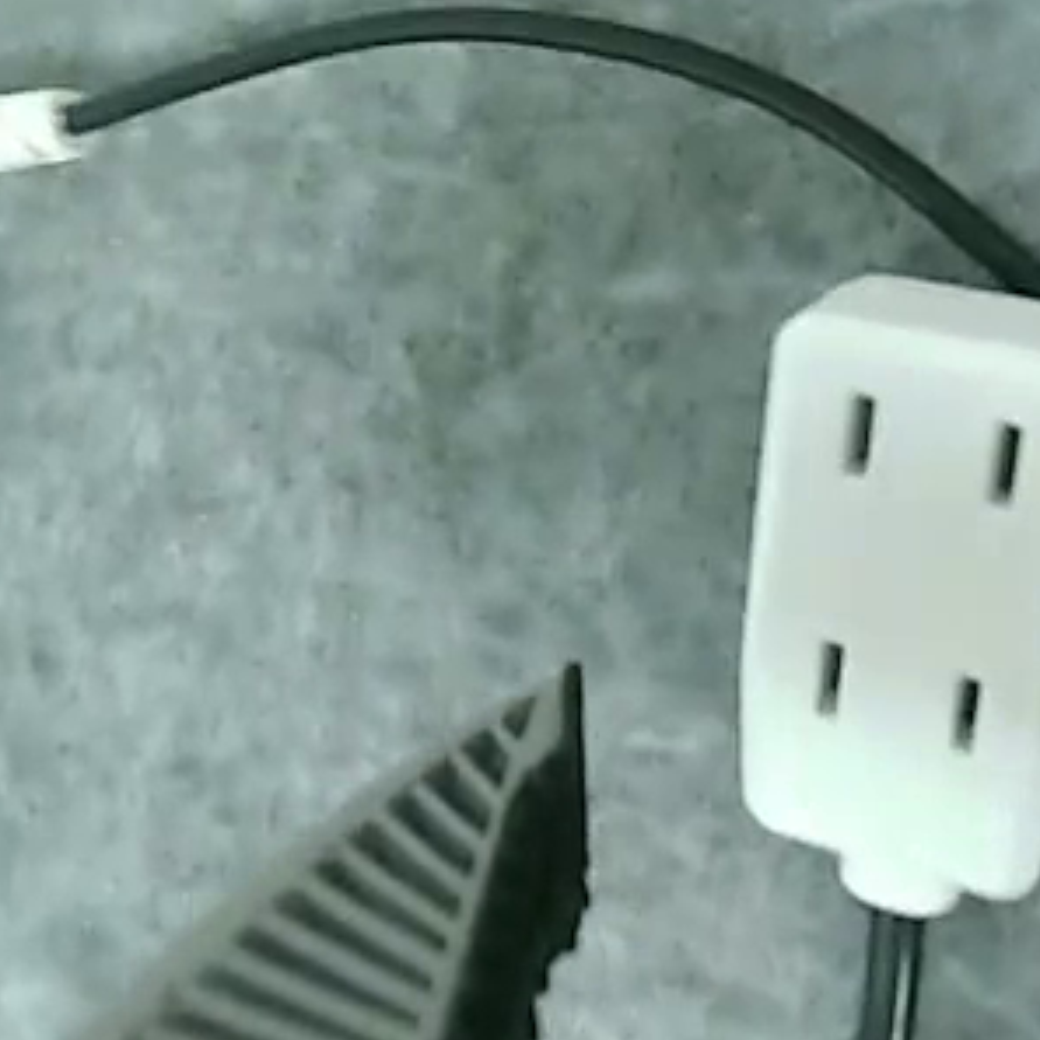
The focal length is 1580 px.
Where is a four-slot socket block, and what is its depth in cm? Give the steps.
Pixel: (947, 604)
Endpoints: (870, 906), (982, 293)
Apparent size = √((982 - 870)² + (906 - 293)²) = 623 px
True size ≈ 5.4 cm
Distance from the camera = focal length · true size / apparent size = 1580 · 5.4 / 623 = 13.7 cm
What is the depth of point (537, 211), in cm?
15.8
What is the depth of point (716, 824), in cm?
15.8
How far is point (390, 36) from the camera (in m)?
0.157
